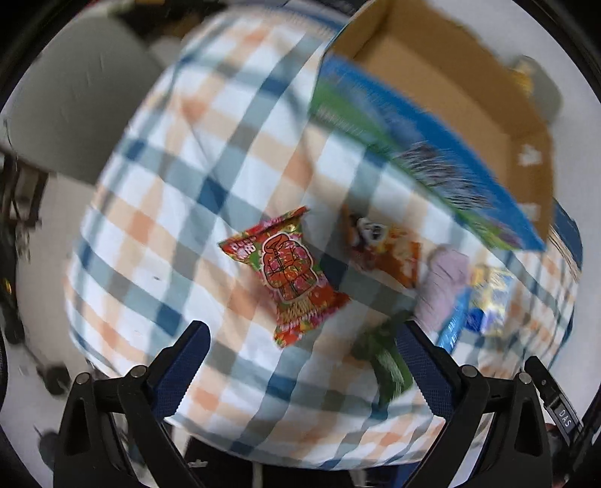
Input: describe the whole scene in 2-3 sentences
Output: A wrist or hand-held camera looks down at a surface covered with a blue, orange and white checked cloth. Several small colourful packets are spread across it, with an open cardboard box at the far side. The two black gripper fingers reach in from the bottom of the view, and grey chair-like shapes are visible around the edges.
Input: Estimate the camera's range to the red snack packet at (287, 272). In millimeters, please.
Output: Maybe 217 millimetres.
Input: Give me the direct distance from the surface at (390, 178) to the checked cloth at (210, 158). In millimeters, please.
Output: Close to 191 millimetres.
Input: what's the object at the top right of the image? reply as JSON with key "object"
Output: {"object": "open cardboard box"}
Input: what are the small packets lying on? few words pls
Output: a checked cloth
